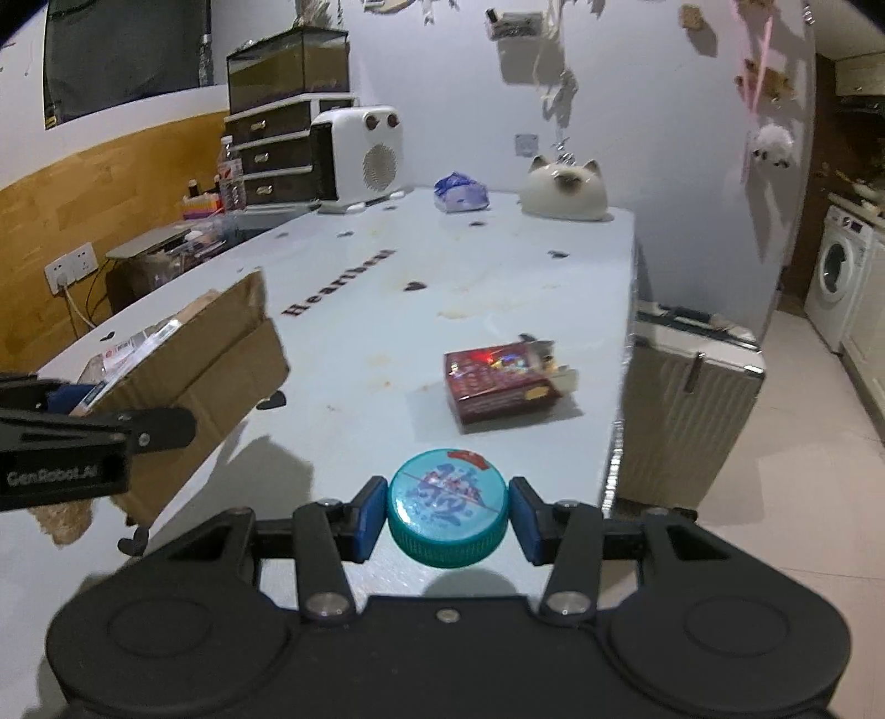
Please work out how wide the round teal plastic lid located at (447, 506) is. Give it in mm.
About 37 mm across.

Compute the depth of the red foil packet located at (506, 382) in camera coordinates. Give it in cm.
Roughly 29 cm.

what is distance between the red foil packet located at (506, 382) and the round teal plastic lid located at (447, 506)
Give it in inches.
About 7 in apart.

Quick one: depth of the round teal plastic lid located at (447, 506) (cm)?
12 cm from the camera.

